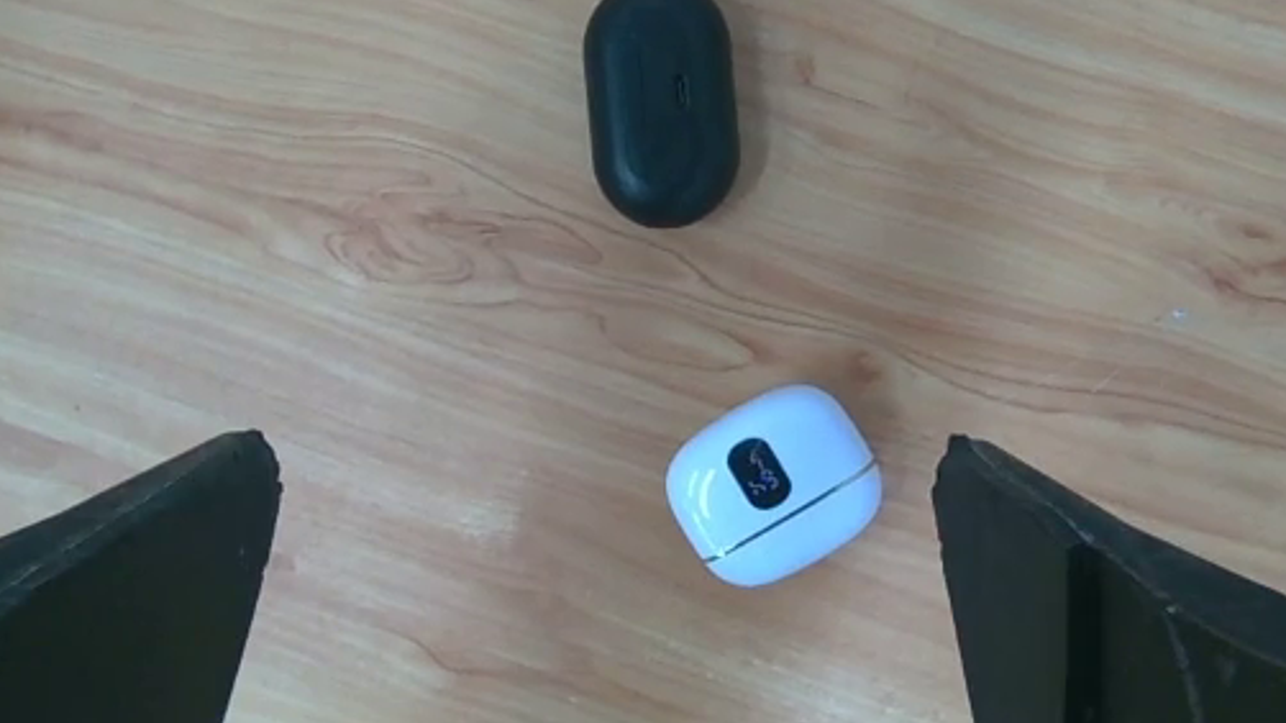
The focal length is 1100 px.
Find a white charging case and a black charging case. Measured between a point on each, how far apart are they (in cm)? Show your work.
White charging case: pixel (774, 483), depth ≈ 28.6 cm
Black charging case: pixel (662, 101), depth ≈ 28.7 cm
Offset in the image plane ≈ 10.3 cm
Depth offset = 28.7 − 28.6 = 0.1 cm
Straight-line distance = √(offset in the image plane² + depth offset²) = √(10.3² + 0.1²) = 10.3 cm
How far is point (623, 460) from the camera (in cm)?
31.6
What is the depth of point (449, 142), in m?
0.321
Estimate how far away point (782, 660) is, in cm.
31.1
